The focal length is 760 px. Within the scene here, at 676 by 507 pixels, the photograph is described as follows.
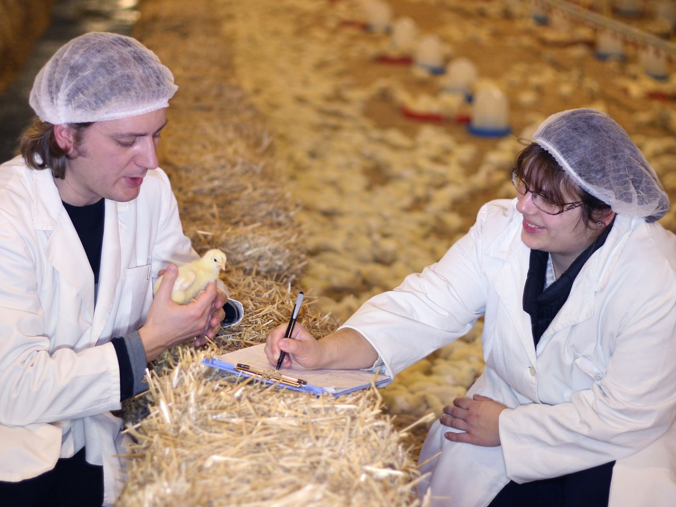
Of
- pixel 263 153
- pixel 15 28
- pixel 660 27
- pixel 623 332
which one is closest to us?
pixel 623 332

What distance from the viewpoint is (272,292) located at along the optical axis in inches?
104

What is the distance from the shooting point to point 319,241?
4.04m

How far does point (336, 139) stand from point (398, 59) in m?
2.24

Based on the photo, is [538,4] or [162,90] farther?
[538,4]

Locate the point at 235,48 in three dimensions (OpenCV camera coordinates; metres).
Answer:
(-0.98, -1.95, 7.20)

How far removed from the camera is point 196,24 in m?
6.53

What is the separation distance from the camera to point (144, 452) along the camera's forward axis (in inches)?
63.8

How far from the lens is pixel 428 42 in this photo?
23.4 ft

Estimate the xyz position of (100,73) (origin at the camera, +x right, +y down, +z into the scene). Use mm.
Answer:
(-592, -448, 1876)

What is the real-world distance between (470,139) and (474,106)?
0.81ft

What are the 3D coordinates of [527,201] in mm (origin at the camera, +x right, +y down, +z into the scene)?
(495, -135, 1996)

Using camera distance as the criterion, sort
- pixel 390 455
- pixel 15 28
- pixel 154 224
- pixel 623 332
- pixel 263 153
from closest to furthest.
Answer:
pixel 390 455 < pixel 623 332 < pixel 154 224 < pixel 263 153 < pixel 15 28

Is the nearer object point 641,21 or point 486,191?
point 486,191

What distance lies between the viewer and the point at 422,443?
113 inches

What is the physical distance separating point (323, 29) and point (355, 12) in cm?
74

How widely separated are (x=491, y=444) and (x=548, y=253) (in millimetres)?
559

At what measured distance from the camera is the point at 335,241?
4072mm

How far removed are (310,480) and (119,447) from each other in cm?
81

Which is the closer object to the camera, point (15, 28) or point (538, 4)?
point (15, 28)

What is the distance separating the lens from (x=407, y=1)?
963cm

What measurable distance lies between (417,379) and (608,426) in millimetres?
1328

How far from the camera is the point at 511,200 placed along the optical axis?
231cm
